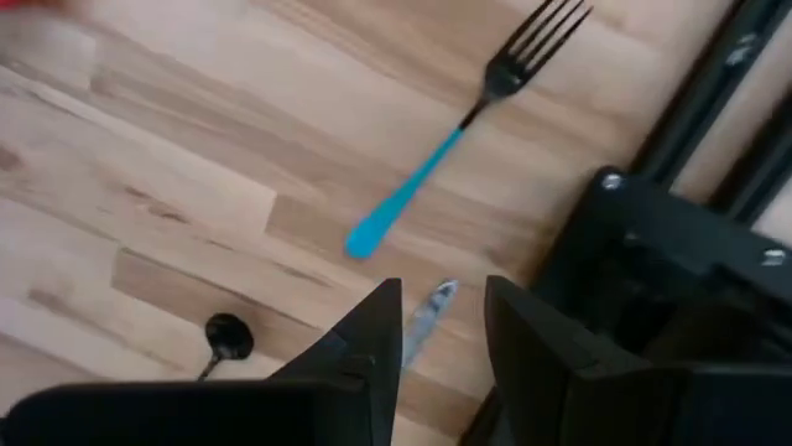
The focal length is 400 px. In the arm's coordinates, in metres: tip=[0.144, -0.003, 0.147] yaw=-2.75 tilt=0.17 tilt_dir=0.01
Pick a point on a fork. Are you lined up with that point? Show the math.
Fork: pixel (432, 167)
Going straight down, the gripper lands at: (457, 181)
Error right in the image ≈ -0.016 m
Error up in the image ≈ 0.008 m
Image right, in the arm's axes = (cos(yaw), sin(yaw)) = (cos(-2.75), sin(-2.75)) = (-0.924, -0.382)
Image up, in the arm's axes = (-sin(yaw), cos(yaw)) = (0.382, -0.924)
Move = error right * image right + error up * image up = -0.016 * (-0.924, -0.382) + 0.008 * (0.382, -0.924) = (0.018, -0.001) m
New position = tip + move = (0.144, -0.003) + (0.018, -0.001) = (0.162, -0.004) m
Length of the move = sqrt(0.018^2 + (-0.001)^2) = 0.018 m
Lined up (within 0.02 m)? 0.018 < 0.02, so yes
